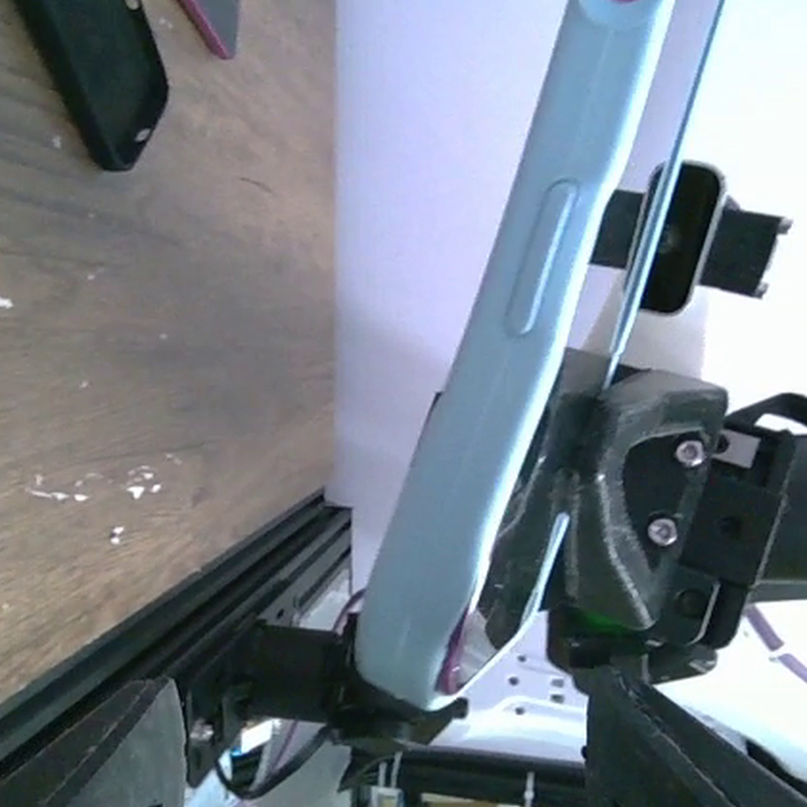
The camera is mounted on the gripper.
the phone at <89, 25> distance from fingertips: 33.8 cm
